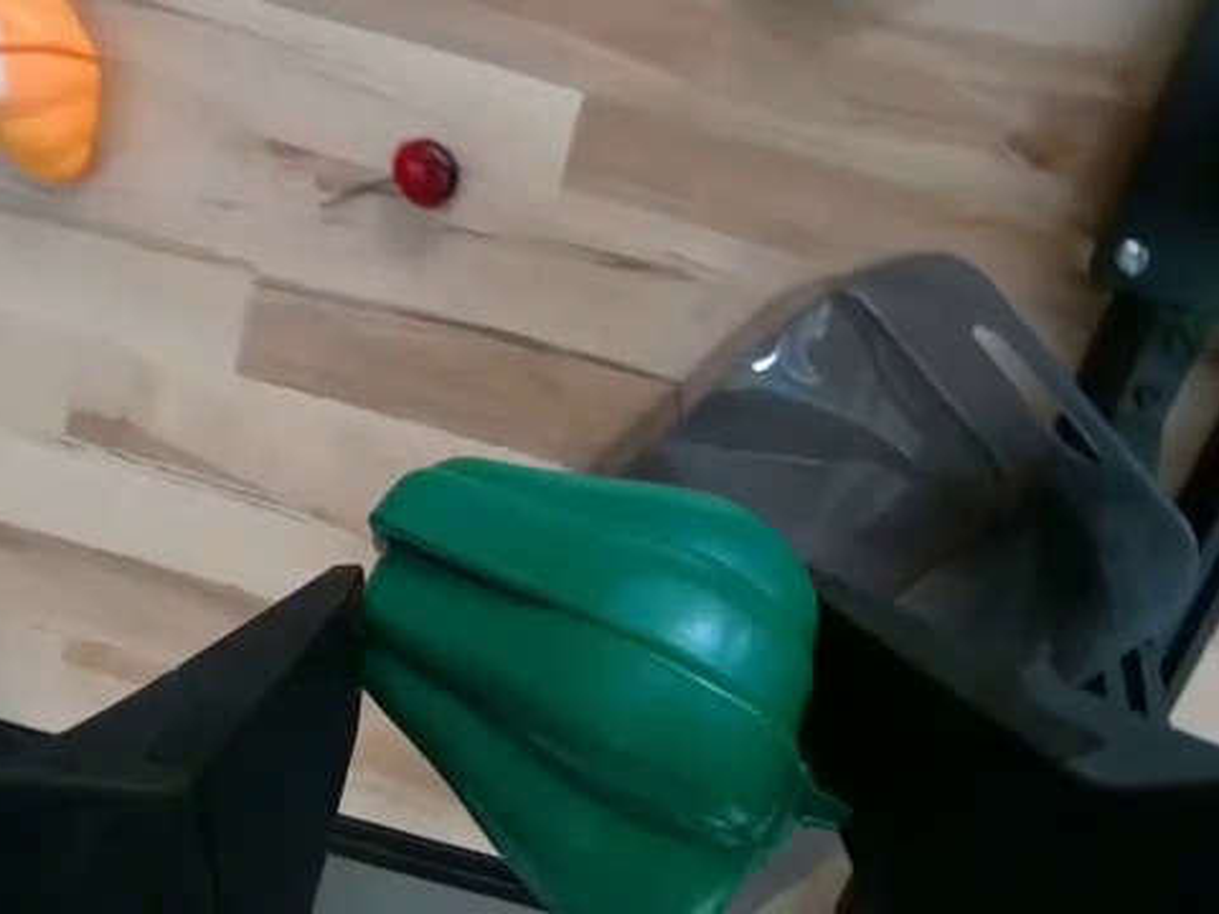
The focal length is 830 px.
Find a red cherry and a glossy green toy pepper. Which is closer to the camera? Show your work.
Red cherry: at (422, 161), depth ≈ 28.0 cm
Glossy green toy pepper: at (592, 605), depth ≈ 8.4 cm
Depths: 8.4 < 28.0
Answer: glossy green toy pepper
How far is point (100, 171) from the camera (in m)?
0.304
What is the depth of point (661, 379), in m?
0.313
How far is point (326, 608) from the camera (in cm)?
9.1
